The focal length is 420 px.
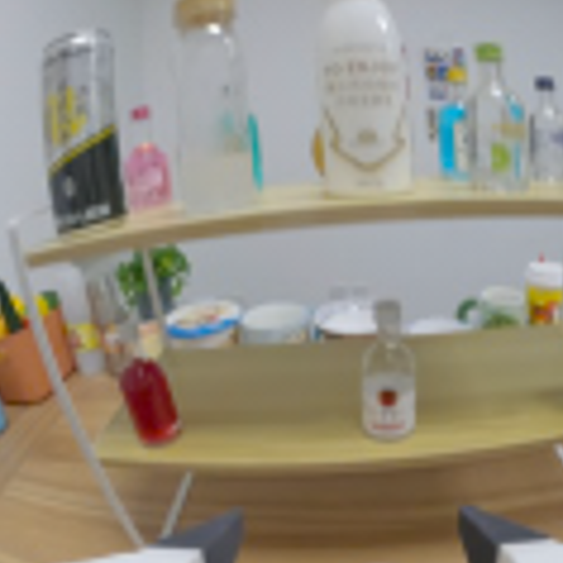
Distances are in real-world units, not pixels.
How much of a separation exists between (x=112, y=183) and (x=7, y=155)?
3.732 feet

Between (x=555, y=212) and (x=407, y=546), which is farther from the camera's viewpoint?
(x=407, y=546)

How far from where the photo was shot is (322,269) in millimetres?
2150

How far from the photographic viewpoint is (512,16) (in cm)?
158.5

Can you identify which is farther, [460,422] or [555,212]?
[460,422]

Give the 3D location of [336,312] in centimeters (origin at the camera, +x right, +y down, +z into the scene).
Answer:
(9.5, 5.4, 72.7)

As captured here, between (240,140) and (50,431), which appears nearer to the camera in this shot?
(240,140)

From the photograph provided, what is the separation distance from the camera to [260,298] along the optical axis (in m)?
2.245

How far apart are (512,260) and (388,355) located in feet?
6.811

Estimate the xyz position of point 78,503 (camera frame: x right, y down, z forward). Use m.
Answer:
(-0.278, 0.279, 0.443)

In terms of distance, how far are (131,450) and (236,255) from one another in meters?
1.906

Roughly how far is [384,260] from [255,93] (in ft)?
3.530

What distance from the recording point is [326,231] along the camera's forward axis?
6.843 ft

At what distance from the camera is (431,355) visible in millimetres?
385

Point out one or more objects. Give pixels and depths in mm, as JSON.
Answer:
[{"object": "orange pot", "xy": [21, 360], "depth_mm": 660}, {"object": "red-filled bottle", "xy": [150, 398], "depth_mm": 294}, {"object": "wooden lid", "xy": [207, 7], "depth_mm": 207}, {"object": "two-level wooden shelf", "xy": [322, 441], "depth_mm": 289}, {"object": "dark can", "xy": [83, 131], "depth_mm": 236}, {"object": "large white bottle", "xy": [360, 83], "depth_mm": 205}]

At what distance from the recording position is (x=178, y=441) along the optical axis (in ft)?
1.022

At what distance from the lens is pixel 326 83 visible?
0.217 metres

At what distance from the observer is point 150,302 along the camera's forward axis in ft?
5.024
